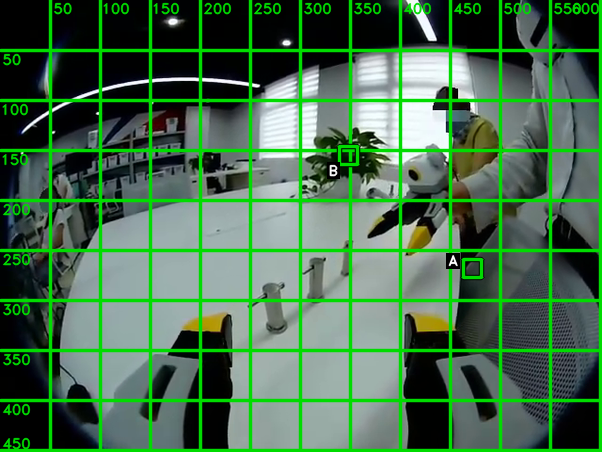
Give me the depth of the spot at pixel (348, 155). Estimated at 32.6 inches.
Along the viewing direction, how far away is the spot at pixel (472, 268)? I'd say 12.1 inches.
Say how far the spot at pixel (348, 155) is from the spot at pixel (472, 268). Roughly 26.8 inches in a straight line.
